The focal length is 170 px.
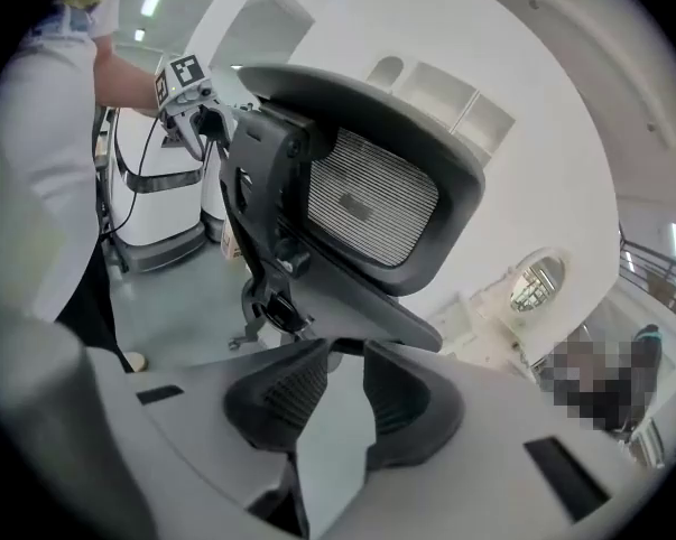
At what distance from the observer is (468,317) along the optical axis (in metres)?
0.97

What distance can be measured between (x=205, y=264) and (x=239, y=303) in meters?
0.43

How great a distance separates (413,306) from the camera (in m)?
1.41

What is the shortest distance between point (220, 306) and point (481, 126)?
2118 mm

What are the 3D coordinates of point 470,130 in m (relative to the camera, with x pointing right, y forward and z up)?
(0.880, 0.734, 0.931)

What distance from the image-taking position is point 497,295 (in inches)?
39.60

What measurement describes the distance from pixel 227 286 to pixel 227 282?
0.118 feet

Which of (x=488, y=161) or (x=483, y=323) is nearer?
(x=488, y=161)

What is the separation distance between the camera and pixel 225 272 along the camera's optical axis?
118.3 centimetres

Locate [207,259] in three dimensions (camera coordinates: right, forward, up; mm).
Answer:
(-1038, 1172, 75)

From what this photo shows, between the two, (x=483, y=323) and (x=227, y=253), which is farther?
(x=227, y=253)

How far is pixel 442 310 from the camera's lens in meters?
1.30

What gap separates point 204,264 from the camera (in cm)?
112.2

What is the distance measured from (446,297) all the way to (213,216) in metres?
2.05

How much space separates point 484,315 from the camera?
1.04 metres

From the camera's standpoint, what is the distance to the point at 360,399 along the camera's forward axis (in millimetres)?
949

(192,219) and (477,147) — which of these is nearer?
(477,147)

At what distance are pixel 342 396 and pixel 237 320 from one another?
0.81 m

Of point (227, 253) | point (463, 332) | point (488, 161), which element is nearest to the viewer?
point (488, 161)

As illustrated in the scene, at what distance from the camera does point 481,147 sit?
2.068ft

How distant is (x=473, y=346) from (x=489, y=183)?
1074 millimetres

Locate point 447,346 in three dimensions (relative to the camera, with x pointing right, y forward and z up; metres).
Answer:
(0.720, 0.949, -0.519)

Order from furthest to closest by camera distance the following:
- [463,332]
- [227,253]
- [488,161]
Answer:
[227,253]
[463,332]
[488,161]
